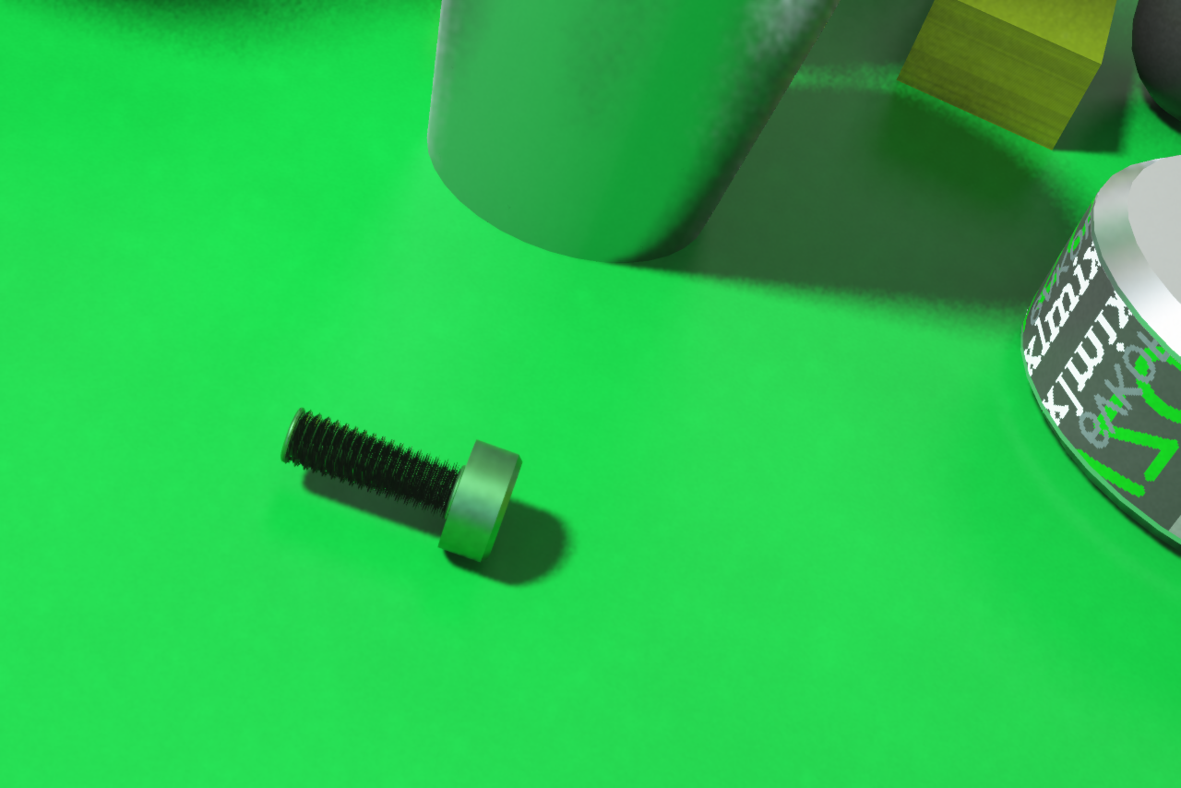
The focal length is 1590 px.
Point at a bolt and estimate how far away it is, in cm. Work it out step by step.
Position in the image: (387, 469)
Endpoints: (287, 433), (505, 510)
Apparent size = √((505 − 287)² + (510 − 433)²) = 231 px
Physical size ≈ 3.1 cm
Depth = focal length × physical size / apparent size = 1590 × 3.1 / 231 = 21.3 cm
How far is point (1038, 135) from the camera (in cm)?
34.9
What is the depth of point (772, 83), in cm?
25.3
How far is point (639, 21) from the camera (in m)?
0.234
